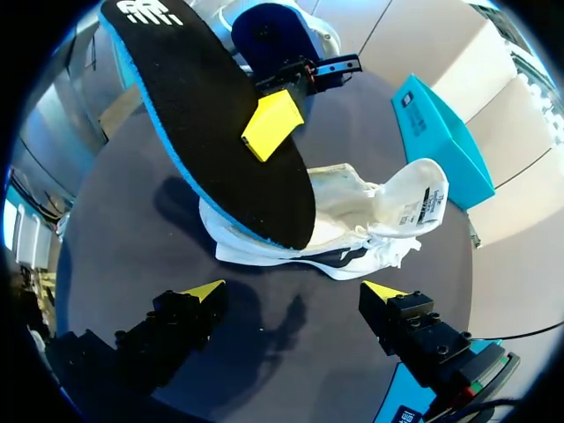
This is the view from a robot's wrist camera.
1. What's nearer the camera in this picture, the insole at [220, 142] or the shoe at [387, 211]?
The insole.
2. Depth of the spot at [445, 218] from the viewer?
36.1 cm.
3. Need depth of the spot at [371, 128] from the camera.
38.5 cm.
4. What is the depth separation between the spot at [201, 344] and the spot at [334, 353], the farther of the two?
13.5 cm.
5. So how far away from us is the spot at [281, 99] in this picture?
9.1 cm.
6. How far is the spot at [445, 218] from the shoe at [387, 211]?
35.9 cm.
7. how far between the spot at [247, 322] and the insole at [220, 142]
19.9 cm.
